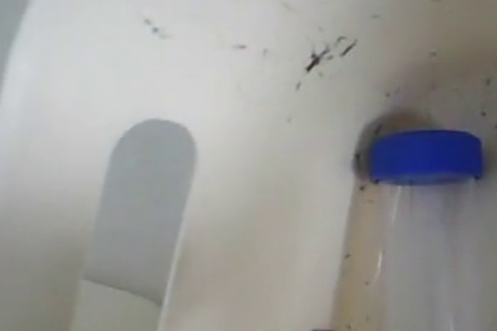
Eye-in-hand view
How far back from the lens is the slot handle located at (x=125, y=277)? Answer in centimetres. 31.3 cm
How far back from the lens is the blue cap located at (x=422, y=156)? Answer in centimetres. 20.8 cm
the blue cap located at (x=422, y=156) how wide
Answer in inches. 0.7 in
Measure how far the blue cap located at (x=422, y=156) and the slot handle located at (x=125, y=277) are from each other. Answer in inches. 6.4 in
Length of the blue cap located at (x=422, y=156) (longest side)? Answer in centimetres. 3.4 cm
